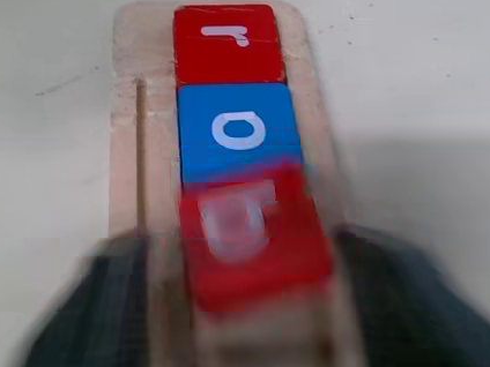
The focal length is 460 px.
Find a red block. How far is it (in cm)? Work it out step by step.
Pixel: (227, 45)
Edges: (175, 46), (279, 42)
Size in pixels = sqrt((279 - 175)^2 + (46 - 42)^2) = 104 px
Physical size ≈ 3.2 cm
Distance = focal length * physical size / size in pixels = 460 * 3.2 / 104 = 14.2 cm
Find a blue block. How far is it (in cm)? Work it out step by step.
Pixel: (237, 127)
Edges: (181, 135), (295, 126)
Size in pixels = sqrt((295 - 181)^2 + (135 - 126)^2) = 114 px
Physical size ≈ 3.1 cm
Distance = focal length * physical size / size in pixels = 460 * 3.1 / 114 = 12.5 cm
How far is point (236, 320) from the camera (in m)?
0.10
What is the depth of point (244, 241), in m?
0.10
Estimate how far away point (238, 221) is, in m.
0.10
